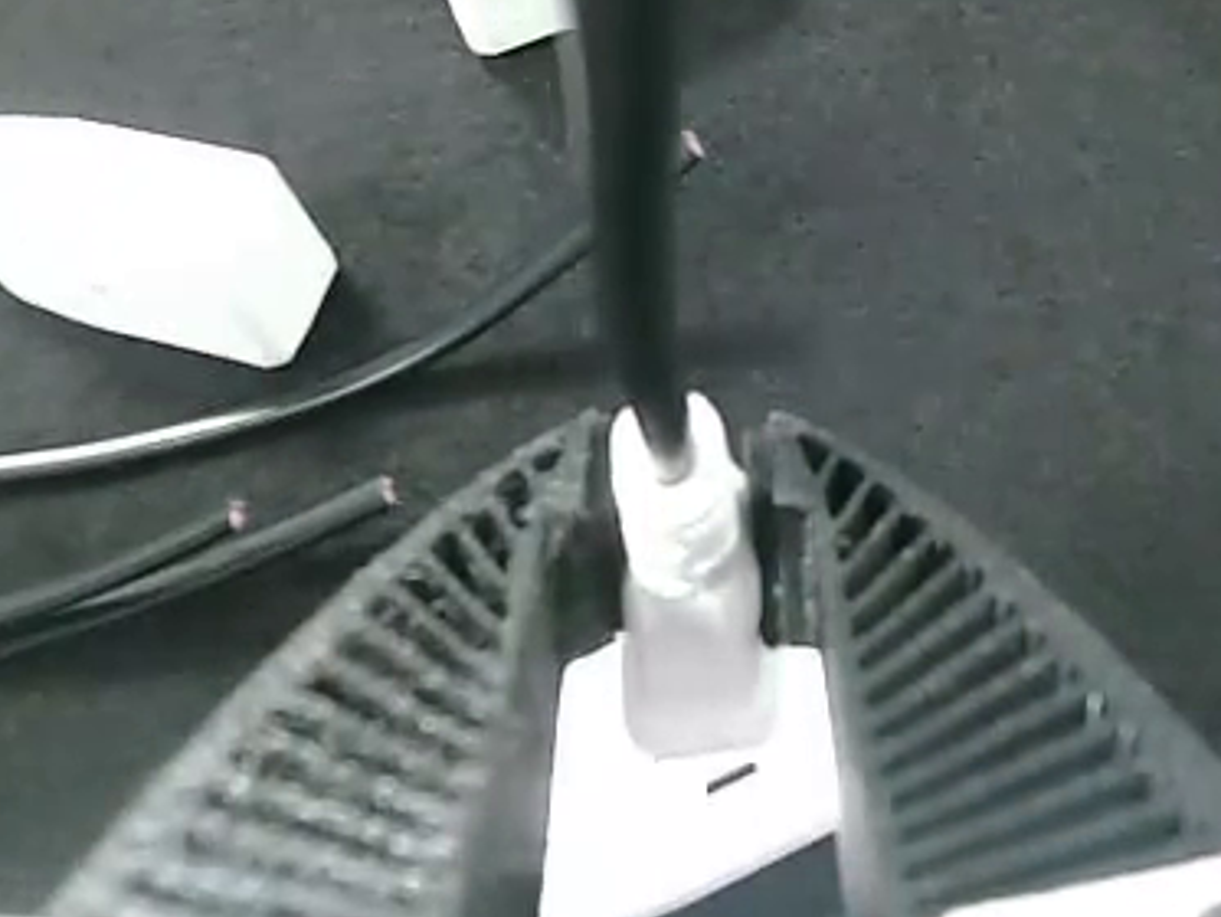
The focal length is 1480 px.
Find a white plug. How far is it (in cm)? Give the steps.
Position in the image: (685, 722)
Opposite edges: (627, 577), (758, 571)
Size in the image = sqrt((758 - 627)^2 + (577 - 571)^2) = 131 px
True size ≈ 1.1 cm
Distance = focal length * true size / size in the image = 1480 * 1.1 / 131 = 12.4 cm
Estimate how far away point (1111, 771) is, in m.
0.089
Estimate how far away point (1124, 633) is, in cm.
19.2
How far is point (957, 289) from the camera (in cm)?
21.7
